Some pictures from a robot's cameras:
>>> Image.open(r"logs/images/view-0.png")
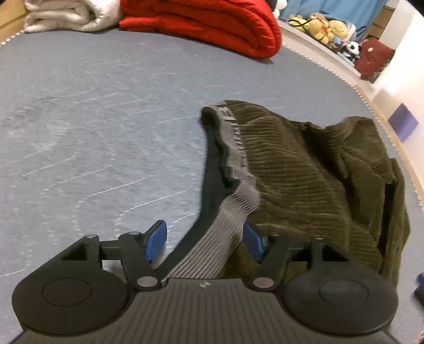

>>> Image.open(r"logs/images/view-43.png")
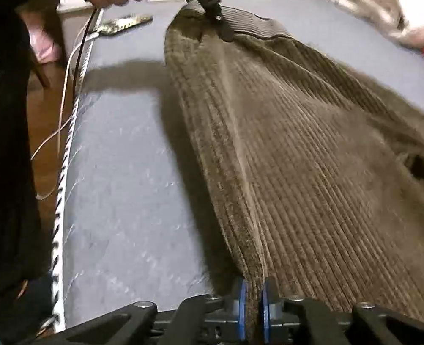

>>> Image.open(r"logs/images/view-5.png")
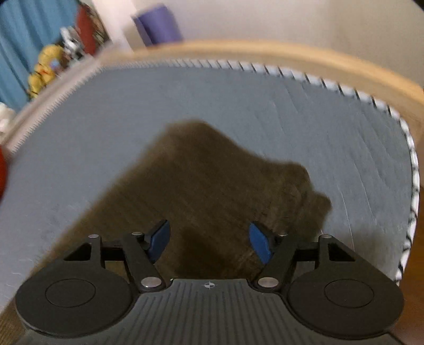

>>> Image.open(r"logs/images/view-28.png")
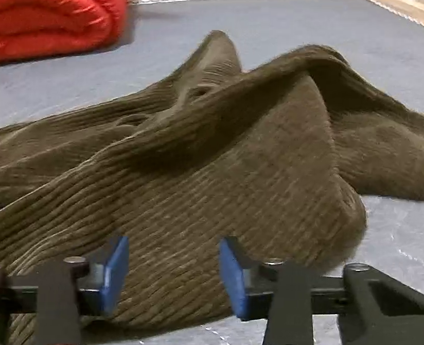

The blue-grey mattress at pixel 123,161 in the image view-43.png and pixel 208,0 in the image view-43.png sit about 22.8 cm from each other.
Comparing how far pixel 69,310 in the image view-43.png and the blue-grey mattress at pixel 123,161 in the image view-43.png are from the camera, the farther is the blue-grey mattress at pixel 123,161 in the image view-43.png.
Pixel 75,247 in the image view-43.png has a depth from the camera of 22.3 cm.
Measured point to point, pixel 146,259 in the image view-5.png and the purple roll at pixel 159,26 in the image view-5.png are 124.1 cm apart.
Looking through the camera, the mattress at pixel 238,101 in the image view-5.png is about 30.3 cm away.
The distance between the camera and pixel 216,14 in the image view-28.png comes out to 106.8 cm.
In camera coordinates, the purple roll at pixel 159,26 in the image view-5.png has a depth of 86.8 cm.
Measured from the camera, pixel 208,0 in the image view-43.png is 36.1 cm away.
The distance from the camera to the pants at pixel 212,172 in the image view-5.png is 22.0 cm.
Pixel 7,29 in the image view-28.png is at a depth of 78.9 cm.
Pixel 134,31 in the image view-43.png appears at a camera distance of 63.3 cm.
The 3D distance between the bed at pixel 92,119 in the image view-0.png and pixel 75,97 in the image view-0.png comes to 8.6 cm.
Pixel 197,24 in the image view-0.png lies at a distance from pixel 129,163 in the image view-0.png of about 59.8 cm.
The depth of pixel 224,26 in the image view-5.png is 75.9 cm.
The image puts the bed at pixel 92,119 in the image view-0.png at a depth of 26.5 cm.
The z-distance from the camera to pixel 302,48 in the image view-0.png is 93.6 cm.
